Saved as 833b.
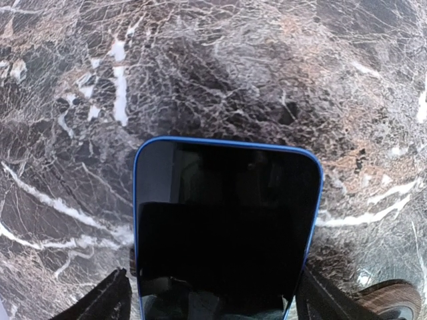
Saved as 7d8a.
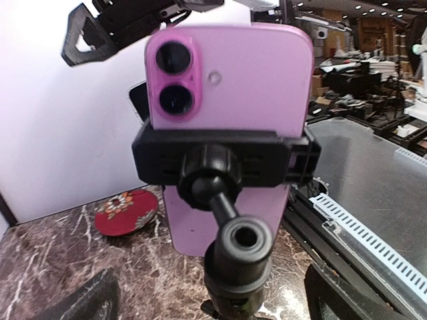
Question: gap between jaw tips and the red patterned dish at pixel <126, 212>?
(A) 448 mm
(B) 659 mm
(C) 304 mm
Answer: A

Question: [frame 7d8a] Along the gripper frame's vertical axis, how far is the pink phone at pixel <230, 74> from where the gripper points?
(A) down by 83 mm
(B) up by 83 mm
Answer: B

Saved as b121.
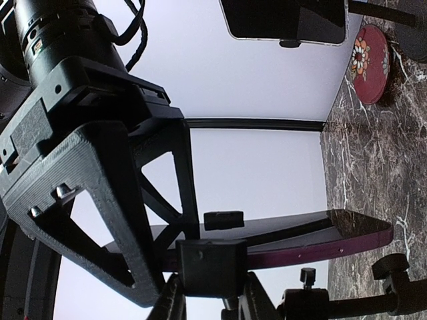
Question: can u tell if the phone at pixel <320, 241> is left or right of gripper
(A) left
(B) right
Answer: B

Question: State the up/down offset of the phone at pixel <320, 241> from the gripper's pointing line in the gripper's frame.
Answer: Up by 19 mm

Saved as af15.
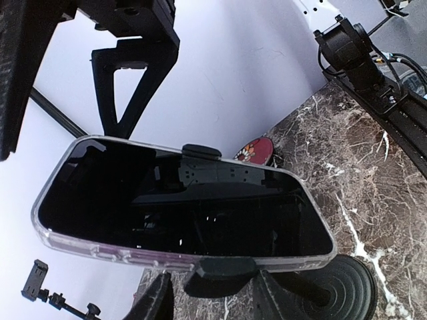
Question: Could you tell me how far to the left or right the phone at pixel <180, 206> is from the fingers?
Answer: Left by 16 mm

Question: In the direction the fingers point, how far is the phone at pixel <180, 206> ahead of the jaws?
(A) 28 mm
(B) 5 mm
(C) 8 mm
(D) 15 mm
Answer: A

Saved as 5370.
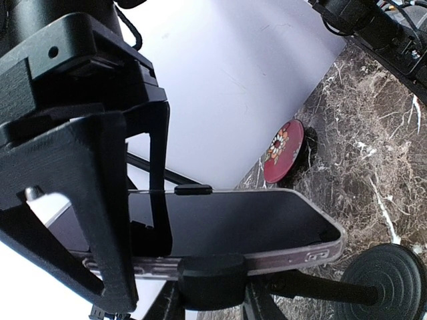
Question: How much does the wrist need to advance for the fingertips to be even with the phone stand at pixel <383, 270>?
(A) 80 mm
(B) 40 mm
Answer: B

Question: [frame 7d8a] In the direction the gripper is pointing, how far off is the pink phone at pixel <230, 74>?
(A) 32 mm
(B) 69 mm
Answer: A

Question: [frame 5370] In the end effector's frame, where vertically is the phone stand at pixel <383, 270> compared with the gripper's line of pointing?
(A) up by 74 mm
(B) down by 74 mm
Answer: B

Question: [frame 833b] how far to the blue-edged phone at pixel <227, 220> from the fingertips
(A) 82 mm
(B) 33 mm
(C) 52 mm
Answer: B

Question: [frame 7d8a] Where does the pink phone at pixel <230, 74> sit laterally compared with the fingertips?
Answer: Right by 6 mm

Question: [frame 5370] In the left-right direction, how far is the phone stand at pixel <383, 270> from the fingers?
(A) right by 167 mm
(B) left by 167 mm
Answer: A

